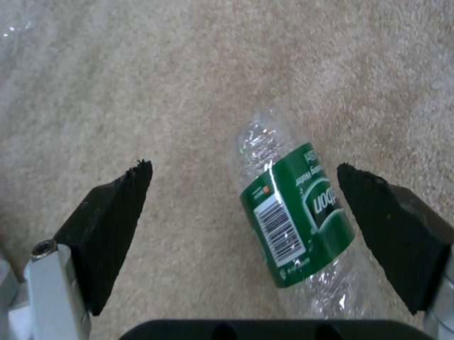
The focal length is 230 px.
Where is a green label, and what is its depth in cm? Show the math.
Pixel: (297, 216)
Opposite edges: (257, 234), (335, 196)
Apparent span = √((335 - 257)² + (234 - 196)²) = 87 px
Actual span ≈ 5.0 cm
Distance = focal length × actual span / apparent span = 230 × 5.0 / 87 = 13.2 cm
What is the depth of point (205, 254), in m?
0.20
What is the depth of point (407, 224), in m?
0.08
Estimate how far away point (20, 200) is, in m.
0.25
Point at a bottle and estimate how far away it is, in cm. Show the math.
Pixel: (325, 279)
Opposite edges: (258, 239), (341, 207)
Apparent span = √((341 - 258)² + (239 - 207)²) = 89 px
Actual span ≈ 5.1 cm
Distance = focal length × actual span / apparent span = 230 × 5.1 / 89 = 13.2 cm
